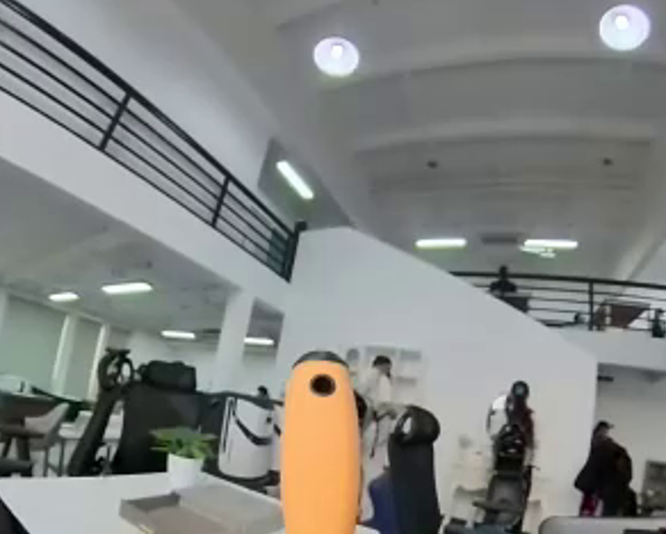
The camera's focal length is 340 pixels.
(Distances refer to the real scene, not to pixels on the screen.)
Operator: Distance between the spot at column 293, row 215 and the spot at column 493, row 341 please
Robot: Approx. 388.7 centimeters
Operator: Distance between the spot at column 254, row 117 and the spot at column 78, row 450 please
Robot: Approx. 485.8 centimeters
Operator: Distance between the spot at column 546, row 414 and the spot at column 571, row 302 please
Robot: Approx. 260.2 centimeters
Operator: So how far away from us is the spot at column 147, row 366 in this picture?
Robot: Approx. 179.9 centimeters
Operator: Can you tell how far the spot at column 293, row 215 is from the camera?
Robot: Approx. 608.6 centimeters
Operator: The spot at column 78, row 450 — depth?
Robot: Approx. 87.6 centimeters
